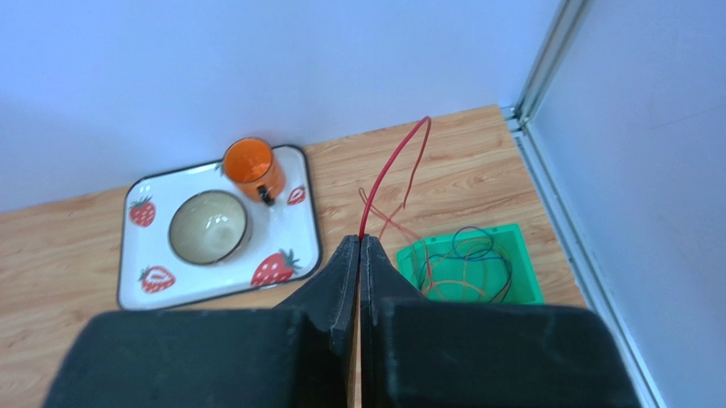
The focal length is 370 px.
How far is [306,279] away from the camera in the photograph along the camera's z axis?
601 mm

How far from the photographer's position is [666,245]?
459mm

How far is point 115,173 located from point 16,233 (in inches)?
9.21

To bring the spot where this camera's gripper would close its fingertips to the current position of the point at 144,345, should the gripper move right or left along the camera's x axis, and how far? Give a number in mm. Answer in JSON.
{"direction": "left", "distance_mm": 18}

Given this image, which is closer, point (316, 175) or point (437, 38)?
point (437, 38)

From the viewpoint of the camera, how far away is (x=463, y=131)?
69.0cm

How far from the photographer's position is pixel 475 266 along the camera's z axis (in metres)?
0.582

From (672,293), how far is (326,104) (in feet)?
1.845

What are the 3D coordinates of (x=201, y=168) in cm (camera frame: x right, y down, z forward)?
(-30.0, -6.5, 69.8)

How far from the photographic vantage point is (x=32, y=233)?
69.5cm

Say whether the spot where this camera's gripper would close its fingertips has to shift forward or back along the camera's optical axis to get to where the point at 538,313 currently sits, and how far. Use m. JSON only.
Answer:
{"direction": "back", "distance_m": 0.116}

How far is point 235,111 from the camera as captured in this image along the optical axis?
1.954ft

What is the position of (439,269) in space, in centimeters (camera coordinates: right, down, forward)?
(13.1, 10.7, 58.6)

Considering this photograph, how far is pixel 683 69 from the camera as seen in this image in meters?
0.386

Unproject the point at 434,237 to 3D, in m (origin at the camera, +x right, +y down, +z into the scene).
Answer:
(0.116, 0.052, 0.555)

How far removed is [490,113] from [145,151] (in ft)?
2.095

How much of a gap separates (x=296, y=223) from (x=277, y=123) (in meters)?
0.179

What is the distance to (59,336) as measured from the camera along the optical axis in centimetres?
60.6

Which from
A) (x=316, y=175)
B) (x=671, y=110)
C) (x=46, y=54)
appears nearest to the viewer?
(x=671, y=110)

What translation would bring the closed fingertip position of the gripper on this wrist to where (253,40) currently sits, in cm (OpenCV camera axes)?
(-13.8, -23.2, 33.3)

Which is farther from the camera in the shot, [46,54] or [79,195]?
[79,195]

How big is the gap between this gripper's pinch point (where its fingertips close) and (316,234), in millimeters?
477

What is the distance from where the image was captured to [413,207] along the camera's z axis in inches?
25.09

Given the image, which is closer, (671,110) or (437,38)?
(671,110)

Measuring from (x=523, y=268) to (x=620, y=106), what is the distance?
0.254 metres

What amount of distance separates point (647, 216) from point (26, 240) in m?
1.040

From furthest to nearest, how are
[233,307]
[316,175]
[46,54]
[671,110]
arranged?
[316,175]
[233,307]
[46,54]
[671,110]
